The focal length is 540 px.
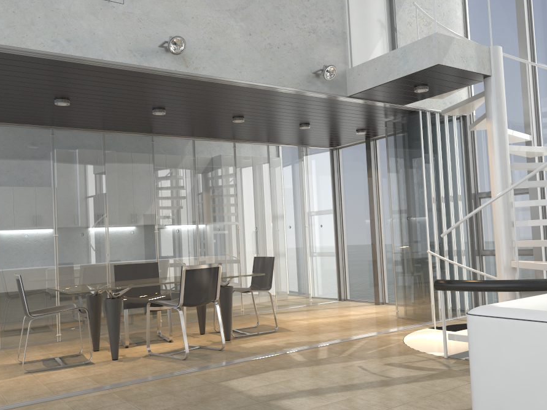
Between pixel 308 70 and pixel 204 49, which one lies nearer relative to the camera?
pixel 204 49

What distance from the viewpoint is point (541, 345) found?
258 centimetres

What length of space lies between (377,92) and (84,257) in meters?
4.19

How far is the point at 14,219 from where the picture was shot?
661 cm

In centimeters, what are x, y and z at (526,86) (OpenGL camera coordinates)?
(309, 146, -665)

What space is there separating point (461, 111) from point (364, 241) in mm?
3239

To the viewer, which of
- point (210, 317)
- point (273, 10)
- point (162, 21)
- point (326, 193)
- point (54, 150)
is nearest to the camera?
point (162, 21)

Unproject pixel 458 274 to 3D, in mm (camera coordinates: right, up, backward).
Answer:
(2455, -927, -7168)

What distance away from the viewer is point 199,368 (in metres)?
4.88

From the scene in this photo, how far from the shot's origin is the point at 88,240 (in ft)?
23.2

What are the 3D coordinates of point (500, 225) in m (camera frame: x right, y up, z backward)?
(2.30, -0.21, -5.49)

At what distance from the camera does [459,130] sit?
7.37 meters

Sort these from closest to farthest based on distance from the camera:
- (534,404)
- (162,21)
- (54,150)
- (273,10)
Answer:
(534,404), (162,21), (273,10), (54,150)

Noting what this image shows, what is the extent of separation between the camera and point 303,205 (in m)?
9.10

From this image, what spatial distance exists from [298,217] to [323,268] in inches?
39.7

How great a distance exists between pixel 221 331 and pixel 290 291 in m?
3.27

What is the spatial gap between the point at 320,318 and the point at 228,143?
2.98m

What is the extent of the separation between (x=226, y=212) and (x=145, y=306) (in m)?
2.82

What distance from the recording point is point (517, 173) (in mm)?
6864

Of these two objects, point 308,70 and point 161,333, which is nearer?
point 308,70

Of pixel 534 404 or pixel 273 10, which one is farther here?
pixel 273 10

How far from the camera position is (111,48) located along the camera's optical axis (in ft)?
15.1

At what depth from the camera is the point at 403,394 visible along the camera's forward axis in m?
3.79
